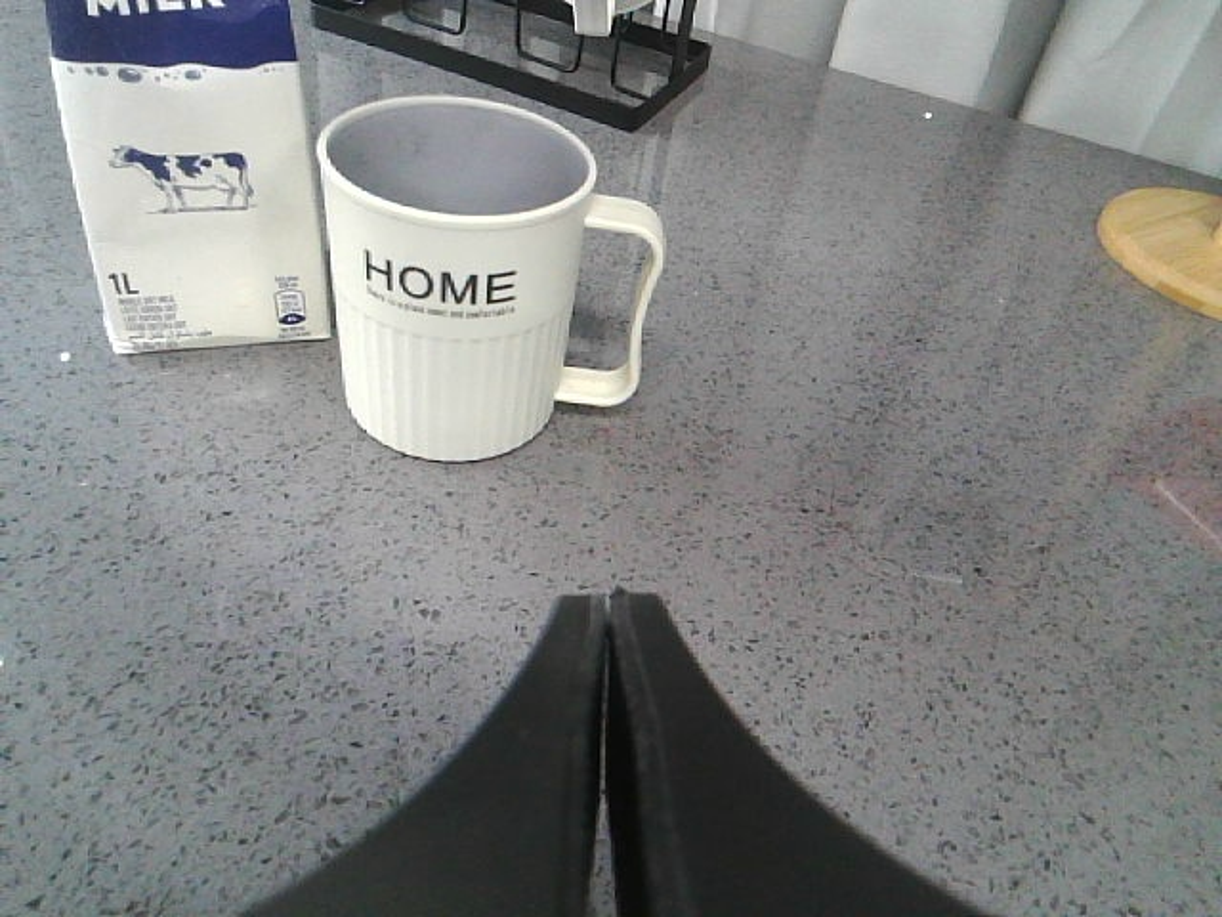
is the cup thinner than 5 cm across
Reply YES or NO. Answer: NO
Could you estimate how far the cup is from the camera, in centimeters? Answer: 33.2 cm
